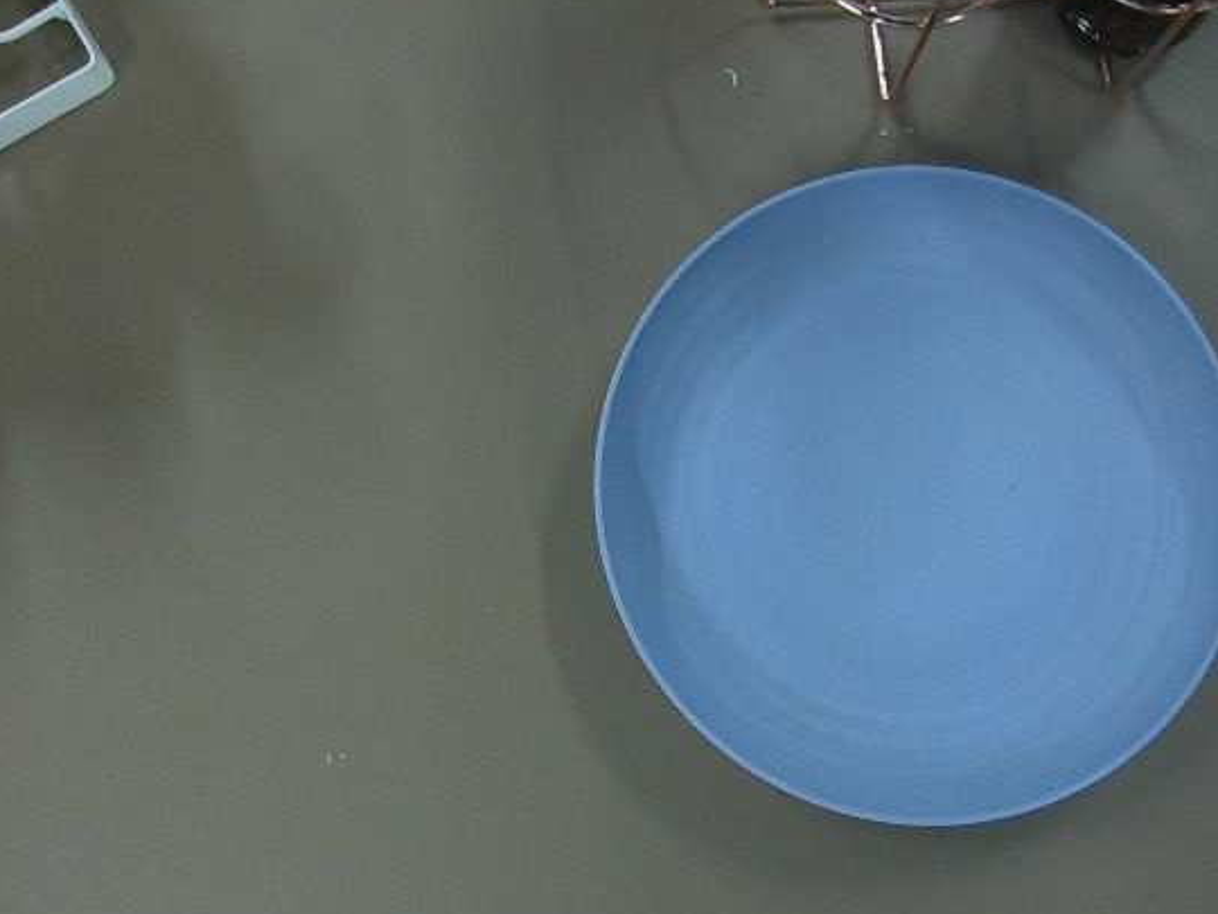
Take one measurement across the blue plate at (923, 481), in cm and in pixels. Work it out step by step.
Physical size ≈ 22.7 cm
Opposite edges: (923, 168), (923, 822)
Apparent size = 822 - 168 = 654 px
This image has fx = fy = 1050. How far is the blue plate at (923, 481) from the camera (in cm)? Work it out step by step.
Depth = focal length × physical size / apparent size = 1050 × 22.7 / 654 = 36.4 cm
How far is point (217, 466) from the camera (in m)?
0.368
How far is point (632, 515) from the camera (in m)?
0.362
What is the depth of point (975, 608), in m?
0.378
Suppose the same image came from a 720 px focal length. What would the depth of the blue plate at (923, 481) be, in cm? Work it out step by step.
Depth = focal length × physical size / apparent size = 720 × 22.7 / 654 = 25.0 cm
